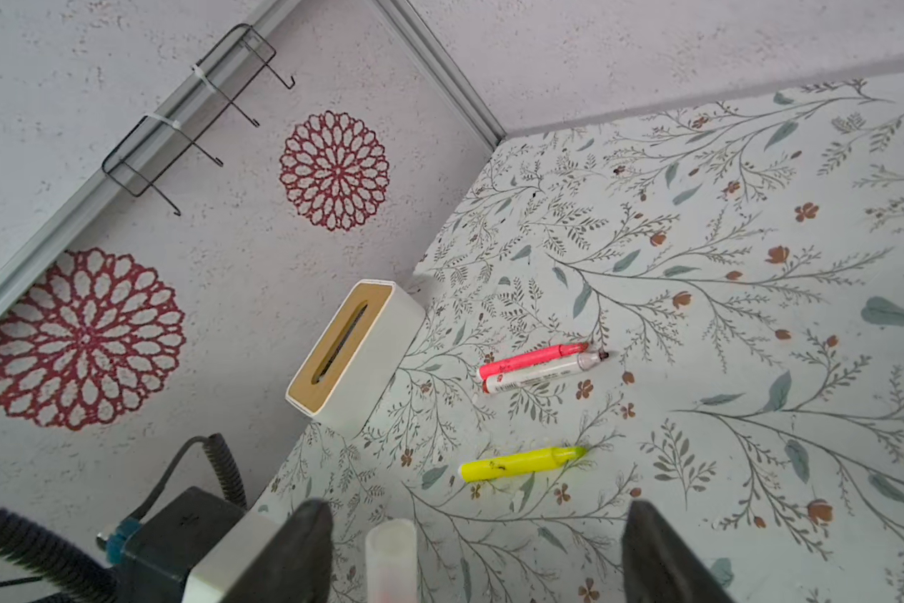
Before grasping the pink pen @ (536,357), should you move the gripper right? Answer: Yes
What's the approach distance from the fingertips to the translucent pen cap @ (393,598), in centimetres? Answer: 2.2 cm
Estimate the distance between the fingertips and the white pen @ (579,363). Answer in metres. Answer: 0.325 m
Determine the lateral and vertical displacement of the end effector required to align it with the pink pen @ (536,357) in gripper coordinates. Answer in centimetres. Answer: 5.8 cm right, then 19.0 cm down
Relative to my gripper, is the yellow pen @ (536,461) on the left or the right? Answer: Right
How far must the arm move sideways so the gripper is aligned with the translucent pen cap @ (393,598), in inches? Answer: 0.9 in left
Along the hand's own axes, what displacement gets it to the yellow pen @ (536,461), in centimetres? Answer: 4.9 cm right, then 21.6 cm down, then 20.5 cm forward
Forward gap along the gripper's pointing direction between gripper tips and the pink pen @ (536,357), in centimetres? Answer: 29.2 cm
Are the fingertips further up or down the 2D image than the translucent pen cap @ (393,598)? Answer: Up
